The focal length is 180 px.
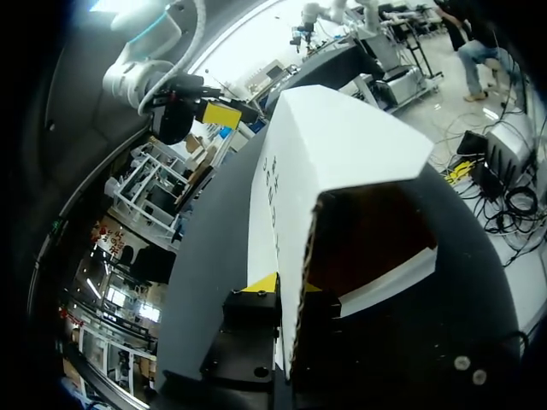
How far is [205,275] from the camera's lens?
32.7 centimetres

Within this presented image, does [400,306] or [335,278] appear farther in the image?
[335,278]

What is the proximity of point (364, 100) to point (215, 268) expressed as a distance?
194.3 cm

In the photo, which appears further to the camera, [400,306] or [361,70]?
[361,70]

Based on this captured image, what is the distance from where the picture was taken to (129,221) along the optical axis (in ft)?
7.788

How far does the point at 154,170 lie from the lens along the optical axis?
2.680 metres

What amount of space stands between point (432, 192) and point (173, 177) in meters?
3.813

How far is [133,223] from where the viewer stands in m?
2.429

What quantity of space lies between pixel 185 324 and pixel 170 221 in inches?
112.67

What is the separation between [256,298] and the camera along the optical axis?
7.7 centimetres

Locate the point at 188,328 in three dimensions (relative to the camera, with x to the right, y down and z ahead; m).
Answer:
(-0.186, 0.235, 0.269)

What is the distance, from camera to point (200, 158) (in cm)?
138.2

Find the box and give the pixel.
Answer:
(342, 154)

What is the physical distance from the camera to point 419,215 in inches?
4.53

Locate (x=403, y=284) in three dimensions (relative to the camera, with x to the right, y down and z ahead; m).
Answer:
(0.088, 0.053, 0.099)

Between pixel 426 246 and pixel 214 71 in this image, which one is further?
pixel 214 71

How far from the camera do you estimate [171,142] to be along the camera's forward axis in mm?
227

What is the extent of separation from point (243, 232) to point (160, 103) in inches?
9.42
